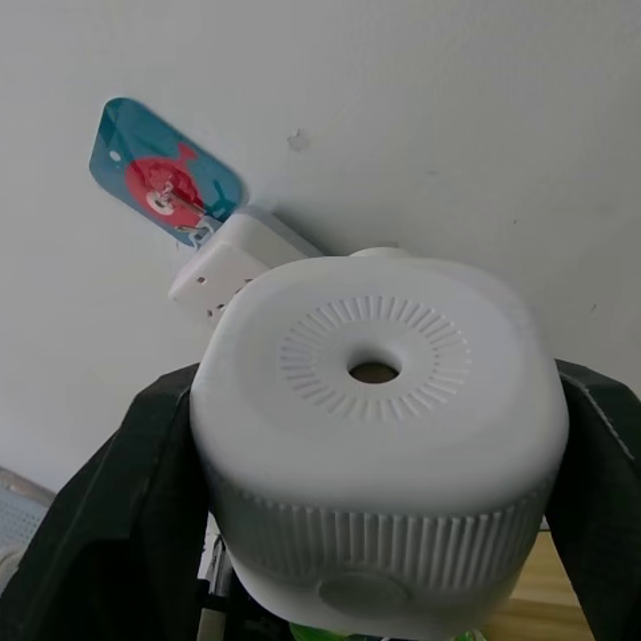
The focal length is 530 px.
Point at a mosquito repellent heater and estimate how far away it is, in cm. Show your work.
Location: (379, 419)
Edges: (193, 420), (559, 465)
Apparent span = sqrt((559 - 193)^2 + (465 - 420)^2) = 369 px
Real span ≈ 4.9 cm
Distance from the camera = focal length * real span / apparent span = 530 * 4.9 / 369 = 7.0 cm
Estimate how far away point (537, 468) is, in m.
0.066
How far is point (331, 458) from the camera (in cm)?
6.7
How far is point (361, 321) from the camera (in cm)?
8.7
